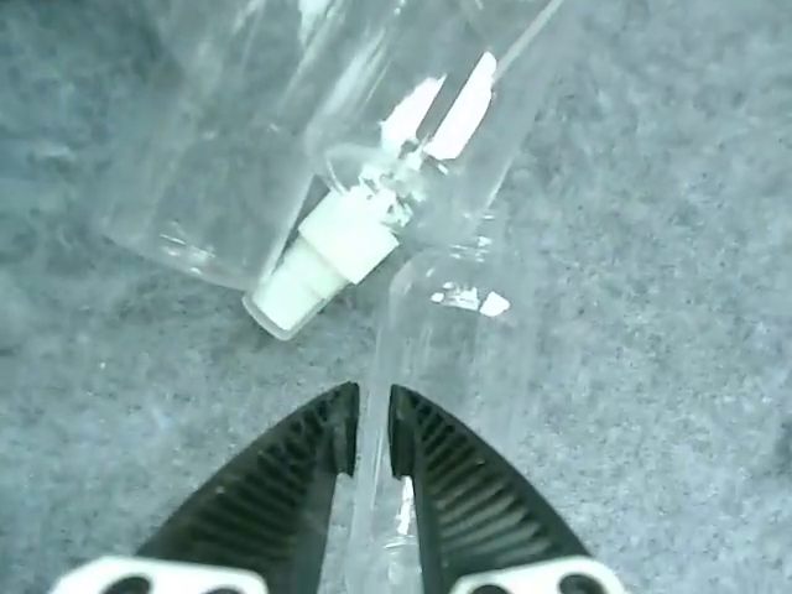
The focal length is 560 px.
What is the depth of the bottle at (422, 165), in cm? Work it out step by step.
True size ≈ 5.3 cm
Edge pixels: (322, 104), (487, 205)
Size in pixels = √((487 − 322)² + (205 − 104)²) = 193 px
Depth = focal length × true size / size in pixels = 560 × 5.3 / 193 = 15.4 cm
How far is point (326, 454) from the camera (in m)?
0.10
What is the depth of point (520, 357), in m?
0.17
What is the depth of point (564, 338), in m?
0.17
